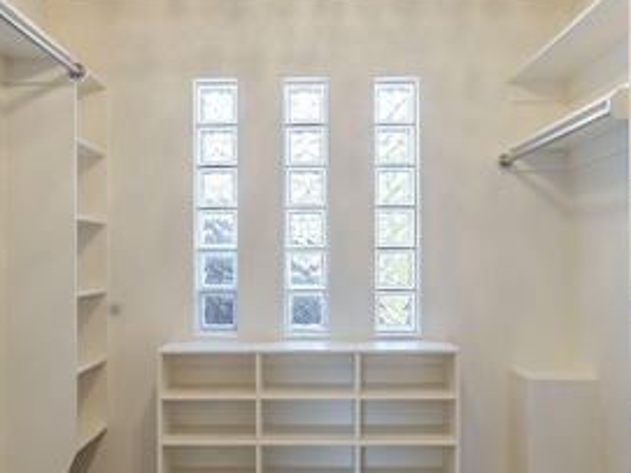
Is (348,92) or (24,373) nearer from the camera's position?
(24,373)

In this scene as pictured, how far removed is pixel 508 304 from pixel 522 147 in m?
0.79

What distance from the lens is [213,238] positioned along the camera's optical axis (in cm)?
329

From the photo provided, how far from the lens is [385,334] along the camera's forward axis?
327cm

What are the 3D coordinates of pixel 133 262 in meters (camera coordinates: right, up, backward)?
(-0.94, -0.14, -3.23)

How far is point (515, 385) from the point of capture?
10.3 ft

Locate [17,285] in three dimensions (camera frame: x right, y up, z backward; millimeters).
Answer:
(-1345, -224, -2785)

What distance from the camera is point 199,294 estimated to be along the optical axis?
325 centimetres

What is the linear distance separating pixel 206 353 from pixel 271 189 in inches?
35.2

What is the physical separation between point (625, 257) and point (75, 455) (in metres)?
2.57

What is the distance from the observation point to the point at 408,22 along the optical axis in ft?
10.8

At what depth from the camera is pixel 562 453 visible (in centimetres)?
292

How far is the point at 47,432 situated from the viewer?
107 inches

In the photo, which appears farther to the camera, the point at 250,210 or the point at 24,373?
the point at 250,210

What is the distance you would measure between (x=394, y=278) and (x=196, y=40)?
1598 mm

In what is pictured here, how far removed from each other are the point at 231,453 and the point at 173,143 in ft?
5.32

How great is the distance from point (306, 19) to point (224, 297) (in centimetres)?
149

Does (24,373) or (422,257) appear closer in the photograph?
(24,373)

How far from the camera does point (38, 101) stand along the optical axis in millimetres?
2853

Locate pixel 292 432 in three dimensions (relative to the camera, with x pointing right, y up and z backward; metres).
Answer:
(-0.12, -0.98, -3.10)

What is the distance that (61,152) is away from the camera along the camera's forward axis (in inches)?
111
